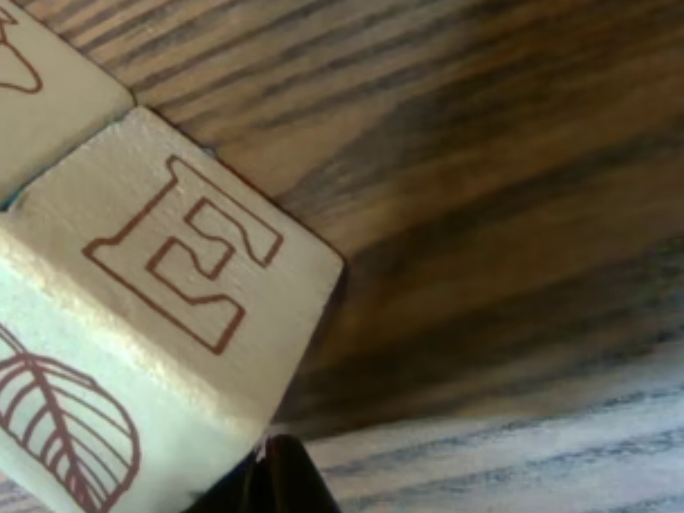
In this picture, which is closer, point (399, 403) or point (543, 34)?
point (543, 34)

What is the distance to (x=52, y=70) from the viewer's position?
0.077 meters

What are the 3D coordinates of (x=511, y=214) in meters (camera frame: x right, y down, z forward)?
(0.018, -0.005, 0.080)

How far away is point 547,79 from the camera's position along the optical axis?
0.072m

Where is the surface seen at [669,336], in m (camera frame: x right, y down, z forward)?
(0.034, 0.008, 0.083)

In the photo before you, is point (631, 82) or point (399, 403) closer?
point (631, 82)

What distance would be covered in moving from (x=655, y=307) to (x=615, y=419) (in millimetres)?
16

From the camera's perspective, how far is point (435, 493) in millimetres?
104

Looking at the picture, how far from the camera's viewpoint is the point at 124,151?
7.6cm

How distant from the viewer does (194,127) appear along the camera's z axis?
8.4 cm

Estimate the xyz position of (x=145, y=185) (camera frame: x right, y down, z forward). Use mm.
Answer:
(-21, -8, 75)

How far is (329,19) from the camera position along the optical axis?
7.3 cm

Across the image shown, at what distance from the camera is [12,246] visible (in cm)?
6.1

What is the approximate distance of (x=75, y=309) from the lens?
6.2 cm

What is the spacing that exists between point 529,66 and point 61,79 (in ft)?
0.161

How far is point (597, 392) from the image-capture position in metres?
0.089

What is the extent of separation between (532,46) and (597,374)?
1.53 inches

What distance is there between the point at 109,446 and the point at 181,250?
2.0 cm
